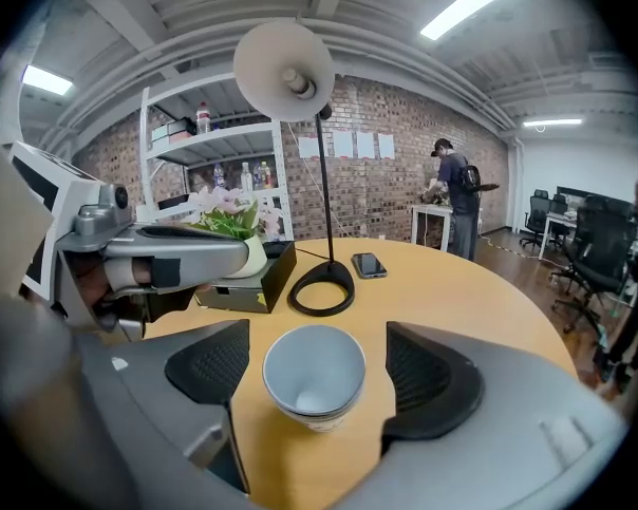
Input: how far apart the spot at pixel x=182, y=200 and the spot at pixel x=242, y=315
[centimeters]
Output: Looks like 101.8 cm.
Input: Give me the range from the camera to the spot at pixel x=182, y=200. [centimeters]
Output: The spot at pixel x=182, y=200 sits about 80.7 cm away.
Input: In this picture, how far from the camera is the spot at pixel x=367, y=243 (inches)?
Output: About 25.8 in.
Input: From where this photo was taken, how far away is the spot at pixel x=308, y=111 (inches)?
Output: About 7.9 in.
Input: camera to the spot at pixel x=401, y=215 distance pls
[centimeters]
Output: 185.2 cm from the camera.
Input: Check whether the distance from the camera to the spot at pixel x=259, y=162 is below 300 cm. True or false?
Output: True.
